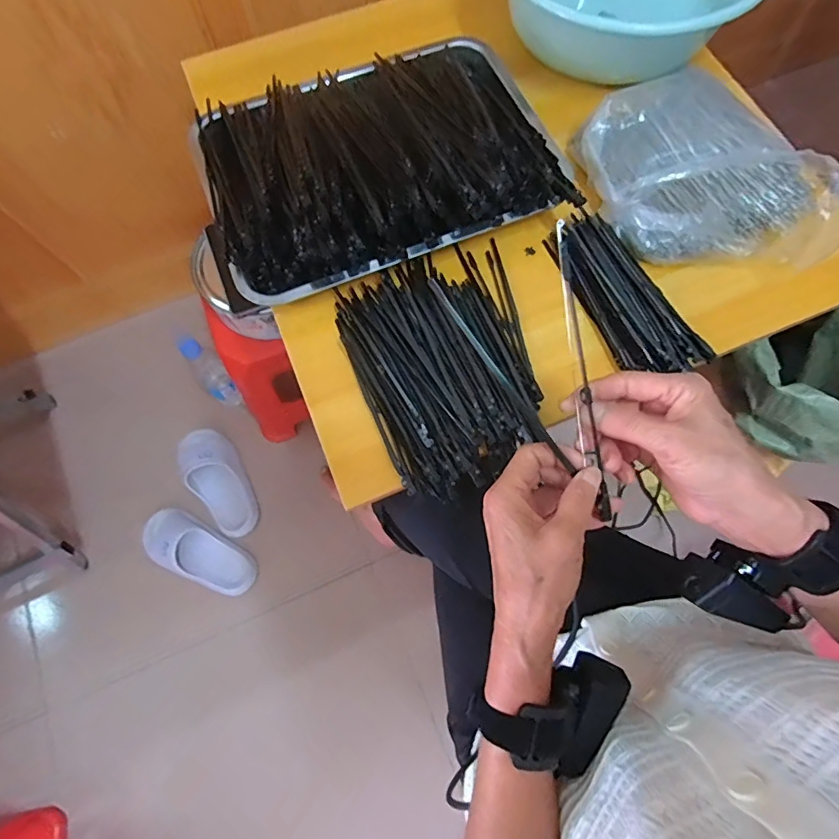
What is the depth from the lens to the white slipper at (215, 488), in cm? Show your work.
Edges: (195, 430), (241, 538)
Real span across the line of sight ≈ 22.3 cm
Span in the image = √((241 − 195)² + (538 − 430)²) = 117 px
Focal length ≈ 480 px
Distance from the camera = focal length × real span ÷ span in the image = 480 × 22.3 ÷ 117 = 91.5 cm
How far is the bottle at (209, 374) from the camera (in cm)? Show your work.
Edges: (187, 336), (231, 405)
Real span across the line of sight ≈ 15.1 cm
Span in the image = √((231 − 187)² + (405 − 336)²) = 82 px
Distance from the camera = focal length × real span ÷ span in the image = 480 × 15.1 ÷ 82 = 88.4 cm
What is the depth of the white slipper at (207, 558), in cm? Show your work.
Edges: (146, 521), (250, 587)
Real span across the line of sight ≈ 22.7 cm
Span in the image = √((250 − 146)² + (587 − 521)²) = 123 px
Distance from the camera = focal length × real span ÷ span in the image = 480 × 22.7 ÷ 123 = 88.6 cm
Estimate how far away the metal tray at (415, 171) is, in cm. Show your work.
Edges: (214, 217), (534, 111)
Real span across the line of sight ≈ 33.3 cm
Span in the image = √((534 − 214)² + (217 − 111)²) = 337 px
Distance from the camera = focal length × real span ÷ span in the image = 480 × 33.3 ÷ 337 = 47.4 cm
